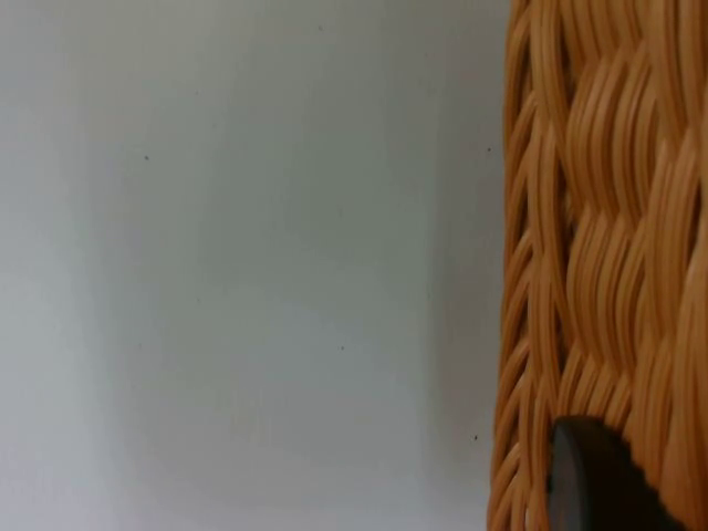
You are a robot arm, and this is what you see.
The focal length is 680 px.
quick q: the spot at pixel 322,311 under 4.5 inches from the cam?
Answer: nope
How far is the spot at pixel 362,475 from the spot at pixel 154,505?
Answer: 3.3 inches
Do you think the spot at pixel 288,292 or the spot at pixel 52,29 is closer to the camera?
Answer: The spot at pixel 52,29 is nearer the lens.
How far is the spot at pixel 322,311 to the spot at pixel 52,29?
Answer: It comes to 5.1 inches.
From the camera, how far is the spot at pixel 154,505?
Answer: It's 9.7 inches away.
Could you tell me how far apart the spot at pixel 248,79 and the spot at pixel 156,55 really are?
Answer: Close to 1.2 inches.
